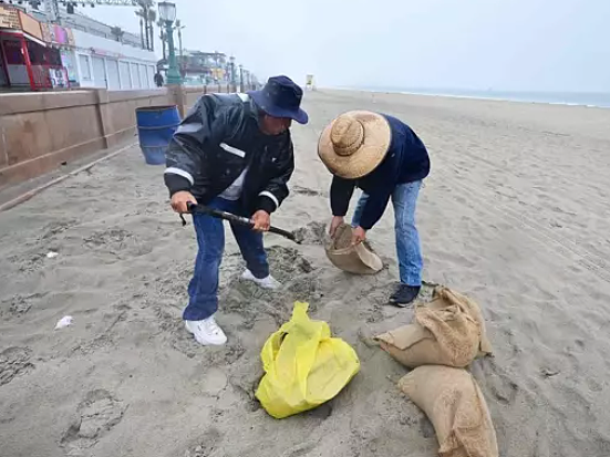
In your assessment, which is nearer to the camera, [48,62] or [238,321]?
[238,321]

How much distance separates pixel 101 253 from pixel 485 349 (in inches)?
126

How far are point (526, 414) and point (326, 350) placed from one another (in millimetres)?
1059

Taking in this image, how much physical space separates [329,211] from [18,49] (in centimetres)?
1587

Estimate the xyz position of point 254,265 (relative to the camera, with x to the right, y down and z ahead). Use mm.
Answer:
(-378, 279, 2989)

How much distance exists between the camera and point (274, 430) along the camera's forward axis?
185 centimetres

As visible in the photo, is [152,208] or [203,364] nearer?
[203,364]

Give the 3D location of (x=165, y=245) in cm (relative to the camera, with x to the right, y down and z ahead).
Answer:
(-133, 16, 384)

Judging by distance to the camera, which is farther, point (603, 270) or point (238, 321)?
point (603, 270)

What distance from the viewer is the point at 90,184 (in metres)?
5.67

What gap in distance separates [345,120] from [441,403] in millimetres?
1730

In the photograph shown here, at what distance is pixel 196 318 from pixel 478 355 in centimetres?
172

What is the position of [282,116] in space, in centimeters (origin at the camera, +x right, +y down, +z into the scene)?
(-12, -62, 220)

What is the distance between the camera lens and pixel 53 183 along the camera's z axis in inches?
212

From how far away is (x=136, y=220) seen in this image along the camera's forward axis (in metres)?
4.39

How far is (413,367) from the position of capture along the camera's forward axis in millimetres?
2118

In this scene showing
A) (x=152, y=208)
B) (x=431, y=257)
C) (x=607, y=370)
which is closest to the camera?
(x=607, y=370)

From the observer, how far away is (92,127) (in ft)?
24.3

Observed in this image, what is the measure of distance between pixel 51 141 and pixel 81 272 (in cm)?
375

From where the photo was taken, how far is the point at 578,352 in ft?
7.74

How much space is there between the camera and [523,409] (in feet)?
6.37

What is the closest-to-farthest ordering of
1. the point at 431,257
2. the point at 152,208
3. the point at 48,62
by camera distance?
the point at 431,257 → the point at 152,208 → the point at 48,62

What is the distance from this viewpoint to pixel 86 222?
4261 millimetres
